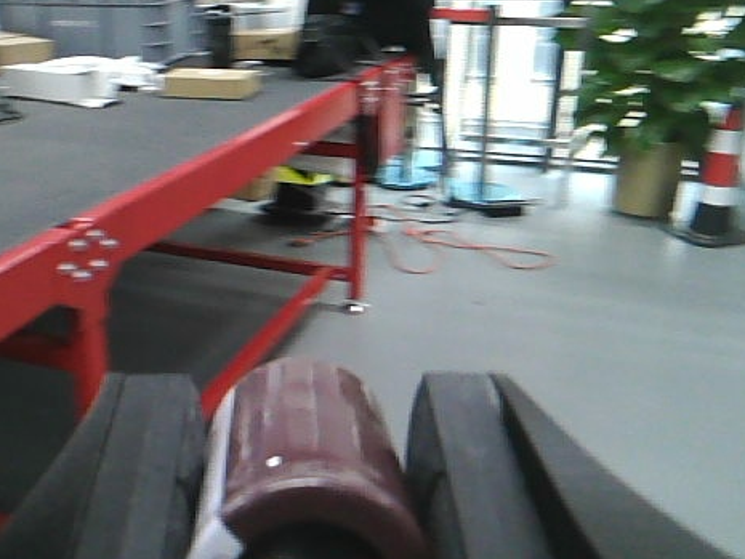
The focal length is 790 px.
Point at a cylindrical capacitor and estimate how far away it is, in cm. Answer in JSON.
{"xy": [313, 473], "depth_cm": 9.0}
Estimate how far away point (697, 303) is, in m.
2.52
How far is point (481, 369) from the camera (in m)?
2.11
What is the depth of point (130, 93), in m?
2.11
